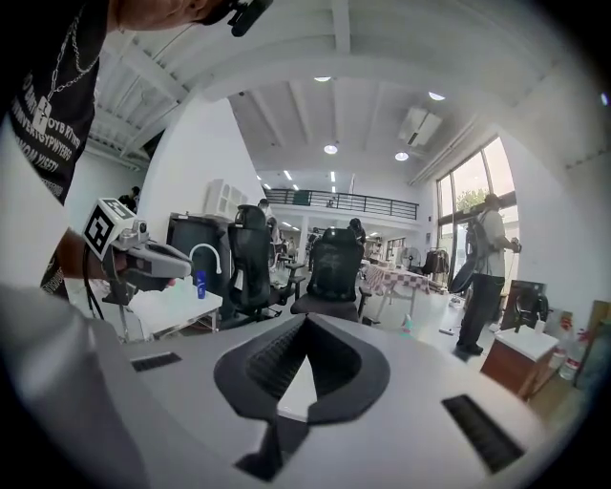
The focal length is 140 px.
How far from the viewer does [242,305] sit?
3.437 ft

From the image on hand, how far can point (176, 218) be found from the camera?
3.408 ft

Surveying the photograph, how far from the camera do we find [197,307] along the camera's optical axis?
67.7 centimetres

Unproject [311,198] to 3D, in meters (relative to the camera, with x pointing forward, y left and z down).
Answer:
(6.912, -0.227, -2.182)

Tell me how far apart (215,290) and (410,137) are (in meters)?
6.257

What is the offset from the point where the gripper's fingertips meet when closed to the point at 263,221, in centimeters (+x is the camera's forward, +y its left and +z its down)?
(93.0, 32.0, -21.1)

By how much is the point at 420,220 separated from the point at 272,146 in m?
8.032

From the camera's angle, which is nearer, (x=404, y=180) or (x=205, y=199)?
(x=205, y=199)

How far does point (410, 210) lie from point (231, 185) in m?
7.025

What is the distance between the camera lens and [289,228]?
7687 millimetres

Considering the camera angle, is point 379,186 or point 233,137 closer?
point 233,137

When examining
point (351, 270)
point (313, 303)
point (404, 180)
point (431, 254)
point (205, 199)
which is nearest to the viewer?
point (313, 303)

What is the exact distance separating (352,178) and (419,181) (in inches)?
126.58

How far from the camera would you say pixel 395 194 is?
235.23 inches

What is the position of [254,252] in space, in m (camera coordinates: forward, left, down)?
(1.070, 0.406, 0.079)

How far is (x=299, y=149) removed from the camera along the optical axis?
656.9cm

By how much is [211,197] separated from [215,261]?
1.832 metres

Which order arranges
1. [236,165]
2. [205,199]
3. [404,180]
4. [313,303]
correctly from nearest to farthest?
[313,303]
[205,199]
[236,165]
[404,180]

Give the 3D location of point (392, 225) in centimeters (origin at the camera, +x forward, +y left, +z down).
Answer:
(579.6, -378.8, -73.1)

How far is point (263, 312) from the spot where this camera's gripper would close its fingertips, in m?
1.494

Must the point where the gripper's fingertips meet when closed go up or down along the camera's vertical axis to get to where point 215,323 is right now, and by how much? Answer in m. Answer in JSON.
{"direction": "down", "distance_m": 0.493}

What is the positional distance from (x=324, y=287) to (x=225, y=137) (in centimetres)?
338.8

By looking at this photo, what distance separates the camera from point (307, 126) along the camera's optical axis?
5287mm

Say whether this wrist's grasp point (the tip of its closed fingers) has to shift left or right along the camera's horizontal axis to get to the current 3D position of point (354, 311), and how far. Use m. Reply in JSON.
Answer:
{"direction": "right", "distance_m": 0.380}

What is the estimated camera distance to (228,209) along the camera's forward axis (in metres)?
2.646

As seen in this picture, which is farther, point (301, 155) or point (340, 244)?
point (301, 155)

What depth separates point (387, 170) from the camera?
6.062 meters
